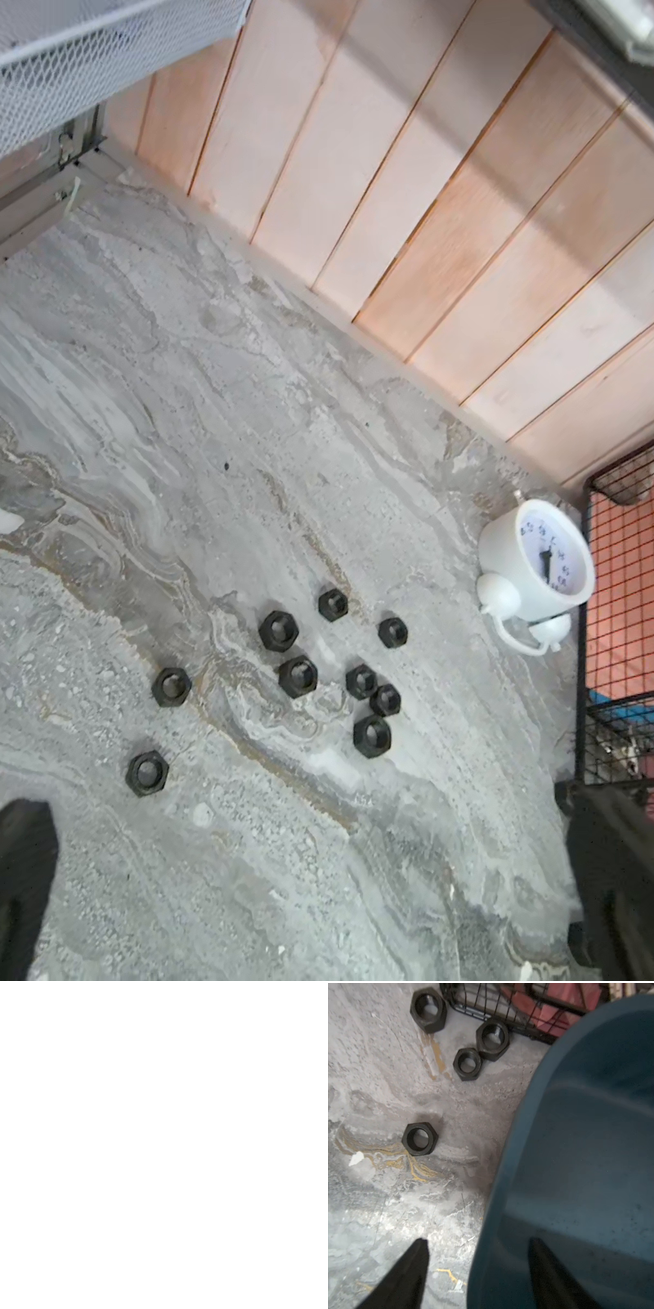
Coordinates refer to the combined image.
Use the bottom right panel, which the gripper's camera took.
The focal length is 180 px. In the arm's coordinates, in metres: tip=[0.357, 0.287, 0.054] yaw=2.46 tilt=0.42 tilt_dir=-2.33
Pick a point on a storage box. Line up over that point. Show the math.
Storage box: pixel (625, 1124)
Where the gripper would land: (481, 1248)
Offset right in the picture ≈ 0.107 m
Offset up in the picture ≈ 0.063 m
Picture right, in the arm's axes = (cos(yaw), sin(yaw)) = (cos(2.46), sin(2.46)) = (-0.777, 0.630)
Picture up, in the arm's axes = (-sin(yaw), cos(yaw)) = (-0.630, -0.777)
Move = offset right × picture right + offset up × picture up = 0.107 × (-0.777, 0.630) + 0.063 × (-0.630, -0.777) = (-0.123, 0.018) m
New position = tip + move = (0.357, 0.287) + (-0.123, 0.018) = (0.234, 0.305) m
Length of the move = √((-0.123)² + 0.018²) = 0.124 m
Lined up before moving (within 0.02 m)? 0.124 ≥ 0.02, so no
